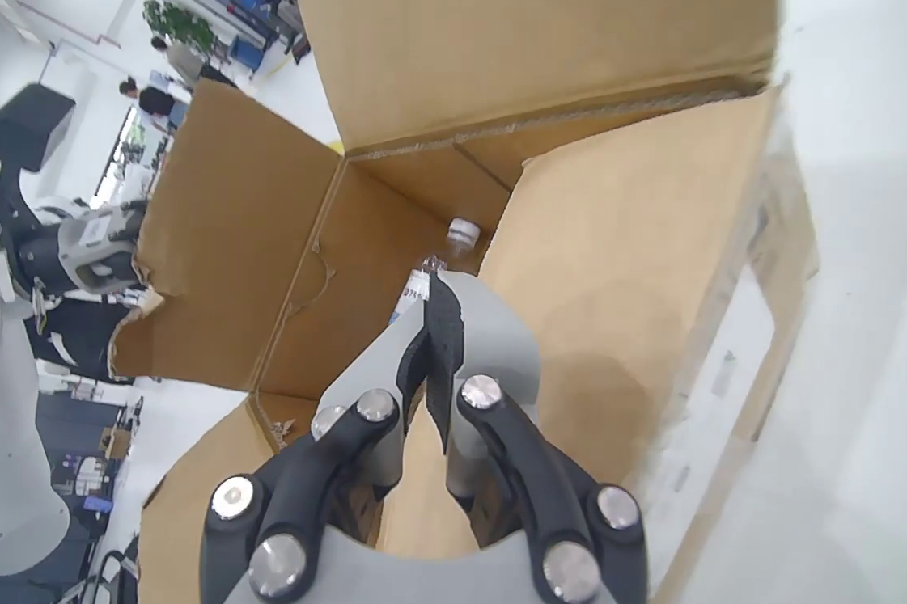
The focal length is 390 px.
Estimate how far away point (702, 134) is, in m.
0.119
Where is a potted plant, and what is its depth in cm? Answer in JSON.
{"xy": [180, 25], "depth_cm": 526.7}
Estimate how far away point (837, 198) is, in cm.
20.2
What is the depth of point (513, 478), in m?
0.071
